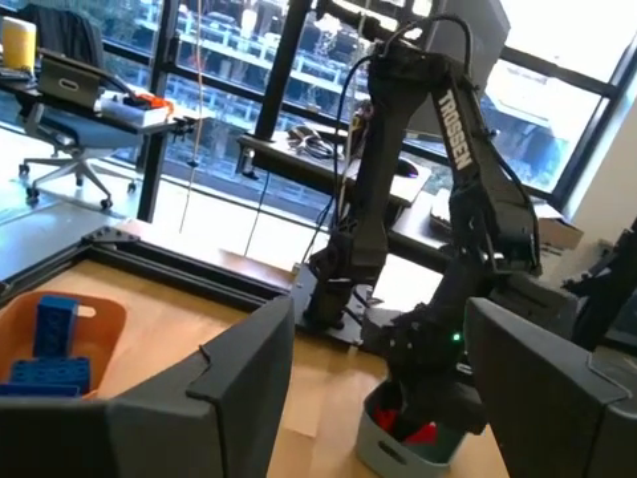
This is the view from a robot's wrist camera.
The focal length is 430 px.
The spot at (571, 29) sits 2.94 metres from the camera.
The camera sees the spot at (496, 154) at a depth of 0.45 metres.
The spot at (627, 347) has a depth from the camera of 2.94 metres.
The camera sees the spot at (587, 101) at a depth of 3.10 metres.
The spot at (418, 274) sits 1.00 metres from the camera.
